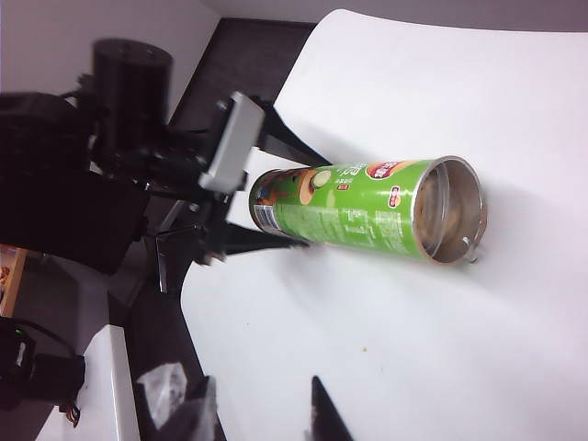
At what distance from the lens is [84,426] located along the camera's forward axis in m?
0.503

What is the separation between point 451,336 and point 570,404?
0.246 ft

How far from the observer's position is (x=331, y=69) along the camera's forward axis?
514mm

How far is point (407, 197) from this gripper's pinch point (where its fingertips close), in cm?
18.1

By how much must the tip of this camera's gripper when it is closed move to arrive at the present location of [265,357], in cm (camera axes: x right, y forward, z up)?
(-2.5, 31.8, -10.0)

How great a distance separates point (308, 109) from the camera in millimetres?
523

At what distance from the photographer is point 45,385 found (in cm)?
52.2

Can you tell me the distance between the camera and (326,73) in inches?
20.45

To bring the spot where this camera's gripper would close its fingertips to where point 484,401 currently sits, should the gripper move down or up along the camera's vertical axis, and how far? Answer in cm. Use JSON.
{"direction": "down", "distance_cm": 6.9}

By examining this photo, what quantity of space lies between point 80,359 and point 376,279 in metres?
0.454

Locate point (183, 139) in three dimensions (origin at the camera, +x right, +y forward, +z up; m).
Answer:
(-0.100, 0.362, 0.069)

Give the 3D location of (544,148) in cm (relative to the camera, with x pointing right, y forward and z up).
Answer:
(15.9, 27.3, 4.6)

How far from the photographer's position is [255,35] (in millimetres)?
2673

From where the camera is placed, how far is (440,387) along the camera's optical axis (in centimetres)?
26.9

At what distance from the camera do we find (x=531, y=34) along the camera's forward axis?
0.310 m

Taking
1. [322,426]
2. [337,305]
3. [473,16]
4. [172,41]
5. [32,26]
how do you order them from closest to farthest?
[322,426] < [337,305] < [473,16] < [32,26] < [172,41]

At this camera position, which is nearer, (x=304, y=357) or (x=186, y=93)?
(x=304, y=357)

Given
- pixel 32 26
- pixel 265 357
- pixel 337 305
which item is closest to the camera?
pixel 337 305

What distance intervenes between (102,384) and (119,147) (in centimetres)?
31.3

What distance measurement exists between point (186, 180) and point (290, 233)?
103 millimetres

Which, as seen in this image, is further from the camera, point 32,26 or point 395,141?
point 32,26

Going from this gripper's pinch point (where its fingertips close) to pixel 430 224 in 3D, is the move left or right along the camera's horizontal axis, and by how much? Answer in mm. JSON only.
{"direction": "right", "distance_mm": 96}

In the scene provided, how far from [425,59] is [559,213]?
0.667 feet

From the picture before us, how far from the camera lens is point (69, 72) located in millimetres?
2721

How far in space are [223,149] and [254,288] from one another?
0.741 ft

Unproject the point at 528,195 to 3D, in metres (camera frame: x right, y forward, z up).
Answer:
(0.147, 0.270, 0.015)

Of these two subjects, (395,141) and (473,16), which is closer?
(395,141)
